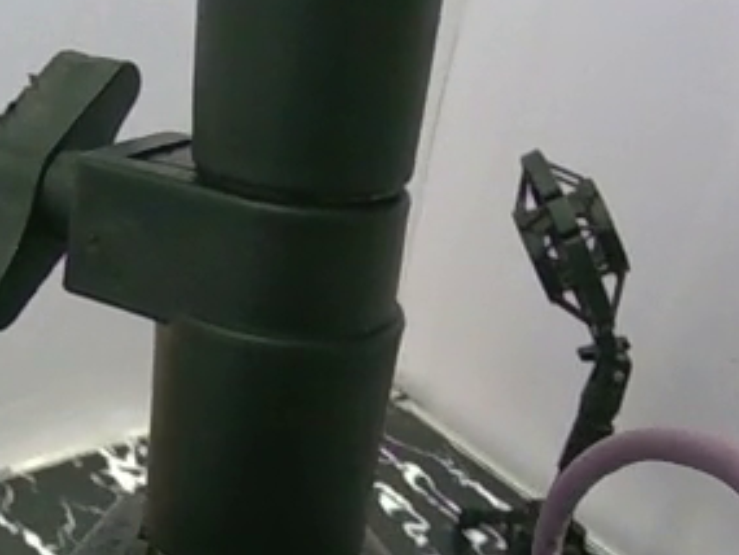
Please identify which of point column 1, row 411 and point column 343, row 366 is nearest the camera.
point column 343, row 366
Which one is closer to the lens, point column 94, row 224 or point column 698, row 76, in this image?
point column 94, row 224
Is point column 19, row 6 out past 1000 millimeters from the camera?
no
Who's closer to the camera, point column 714, row 159 or point column 242, row 206?
point column 242, row 206
Next, the distance between point column 19, row 6 and point column 242, row 206. (in millimetres)
roughly 565 millimeters
